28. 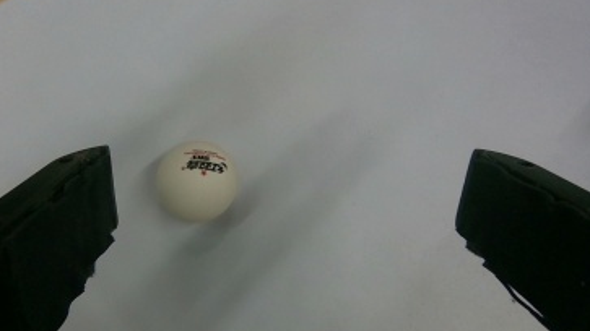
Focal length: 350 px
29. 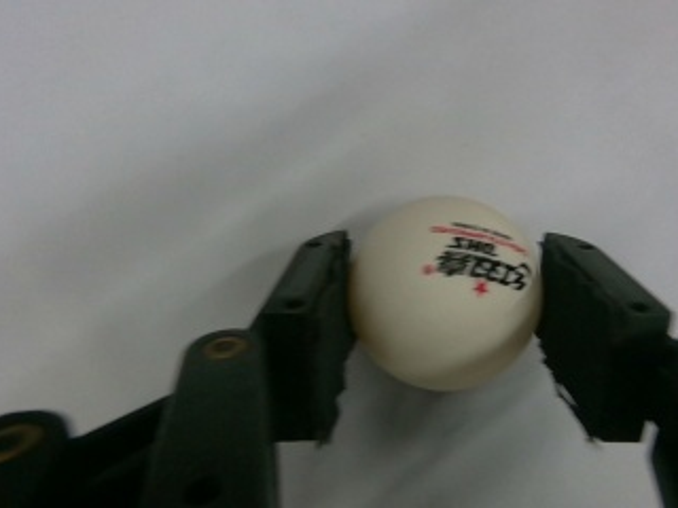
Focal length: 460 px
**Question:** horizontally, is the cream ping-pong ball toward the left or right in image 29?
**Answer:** right

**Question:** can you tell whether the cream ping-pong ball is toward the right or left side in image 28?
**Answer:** left

